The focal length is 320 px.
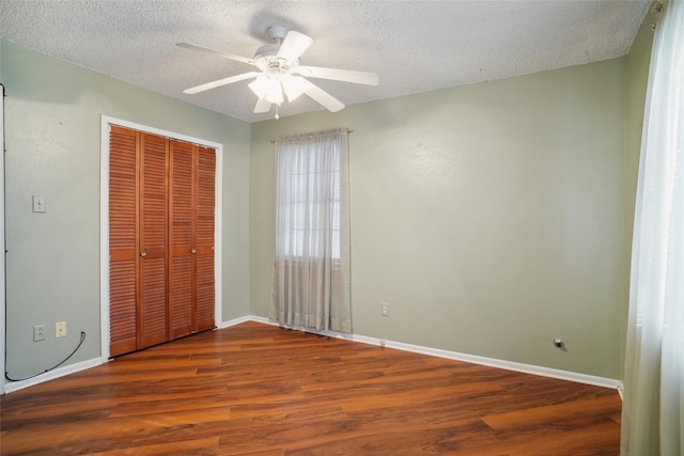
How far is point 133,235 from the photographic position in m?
3.00

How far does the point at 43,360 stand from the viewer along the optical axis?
2.46 meters

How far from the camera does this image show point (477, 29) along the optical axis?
2.09 m

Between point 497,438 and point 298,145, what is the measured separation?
3.14m

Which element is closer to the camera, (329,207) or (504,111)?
(504,111)

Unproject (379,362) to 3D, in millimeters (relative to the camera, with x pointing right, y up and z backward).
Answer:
(339, -1203, -2883)

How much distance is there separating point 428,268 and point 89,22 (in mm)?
3129

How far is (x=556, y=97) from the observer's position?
2574 mm

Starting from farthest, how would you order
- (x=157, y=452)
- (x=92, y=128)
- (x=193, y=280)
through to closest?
(x=193, y=280), (x=92, y=128), (x=157, y=452)

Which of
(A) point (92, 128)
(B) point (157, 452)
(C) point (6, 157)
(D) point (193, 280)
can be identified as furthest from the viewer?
(D) point (193, 280)

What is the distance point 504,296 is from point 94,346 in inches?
139

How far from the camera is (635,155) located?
2109 millimetres

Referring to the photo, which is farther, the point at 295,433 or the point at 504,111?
the point at 504,111

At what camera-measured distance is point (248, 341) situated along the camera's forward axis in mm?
3381

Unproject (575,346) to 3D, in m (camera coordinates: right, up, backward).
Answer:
(1.82, -0.92, -2.51)

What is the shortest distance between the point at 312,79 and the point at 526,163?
1.97 m

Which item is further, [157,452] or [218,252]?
[218,252]

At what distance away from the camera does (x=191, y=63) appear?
2570 millimetres

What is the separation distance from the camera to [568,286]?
2543 millimetres

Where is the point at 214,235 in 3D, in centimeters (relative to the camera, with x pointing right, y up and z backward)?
(-148, -9, -375)

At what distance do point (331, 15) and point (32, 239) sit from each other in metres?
2.67

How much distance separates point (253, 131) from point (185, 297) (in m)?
2.14

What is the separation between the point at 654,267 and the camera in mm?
1448
